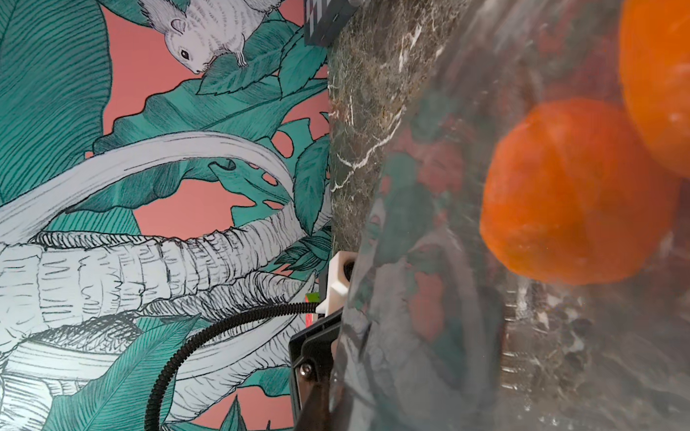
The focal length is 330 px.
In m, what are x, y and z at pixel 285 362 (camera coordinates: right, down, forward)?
(-0.112, 0.256, 0.621)

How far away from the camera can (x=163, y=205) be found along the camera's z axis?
54.4 centimetres

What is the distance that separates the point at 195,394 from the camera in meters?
0.581

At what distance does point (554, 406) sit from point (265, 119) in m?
0.546

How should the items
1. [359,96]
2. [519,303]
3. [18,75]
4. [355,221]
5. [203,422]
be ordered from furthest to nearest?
[203,422] > [18,75] > [355,221] > [359,96] > [519,303]

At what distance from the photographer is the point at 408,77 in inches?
10.93

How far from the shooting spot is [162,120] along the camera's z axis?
1.759 ft

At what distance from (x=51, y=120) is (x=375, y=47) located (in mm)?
500

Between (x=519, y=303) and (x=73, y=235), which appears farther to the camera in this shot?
(x=73, y=235)

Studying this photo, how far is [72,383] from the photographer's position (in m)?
0.527

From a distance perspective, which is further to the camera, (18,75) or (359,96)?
(18,75)

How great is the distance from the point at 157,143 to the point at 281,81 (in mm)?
228

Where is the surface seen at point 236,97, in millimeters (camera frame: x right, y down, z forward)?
(-187, -189, 565)

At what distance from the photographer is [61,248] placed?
50.9 cm

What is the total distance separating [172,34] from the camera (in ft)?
1.748

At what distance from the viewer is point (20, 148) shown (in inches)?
19.19

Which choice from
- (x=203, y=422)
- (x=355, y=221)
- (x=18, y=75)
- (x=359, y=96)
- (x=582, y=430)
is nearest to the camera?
(x=582, y=430)

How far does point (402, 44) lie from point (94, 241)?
53.3 cm

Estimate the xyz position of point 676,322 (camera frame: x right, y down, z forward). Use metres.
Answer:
(0.108, 0.032, 0.106)

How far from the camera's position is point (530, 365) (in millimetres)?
161

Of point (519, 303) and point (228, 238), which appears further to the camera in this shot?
point (228, 238)

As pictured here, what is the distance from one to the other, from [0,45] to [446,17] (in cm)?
63.0

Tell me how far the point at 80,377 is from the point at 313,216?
1.450 feet
